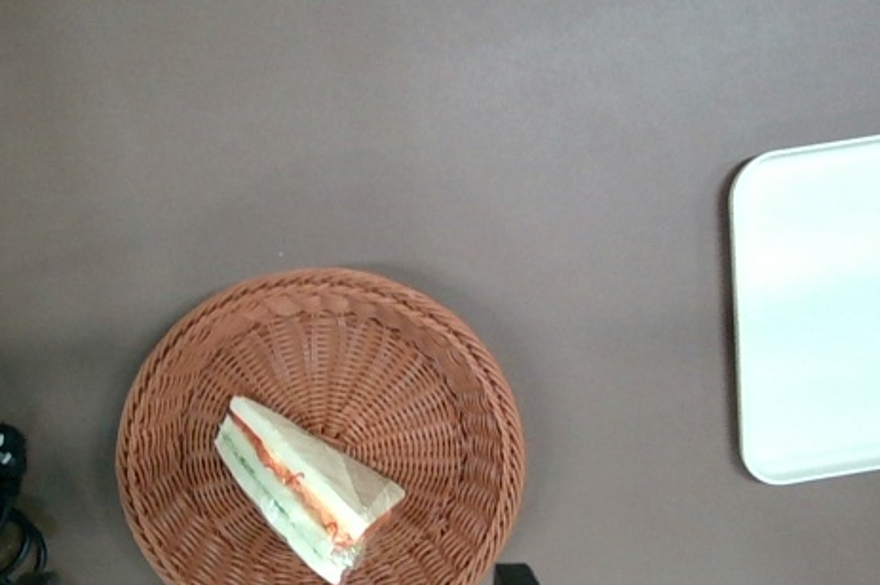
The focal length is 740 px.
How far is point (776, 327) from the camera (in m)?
0.57
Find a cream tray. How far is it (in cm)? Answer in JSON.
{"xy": [865, 306], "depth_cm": 56.9}
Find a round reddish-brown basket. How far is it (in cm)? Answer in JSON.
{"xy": [424, 363], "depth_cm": 55.6}
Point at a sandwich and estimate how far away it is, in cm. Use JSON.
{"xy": [303, 489], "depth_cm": 48.9}
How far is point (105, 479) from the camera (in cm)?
58.4
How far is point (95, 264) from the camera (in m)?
0.55
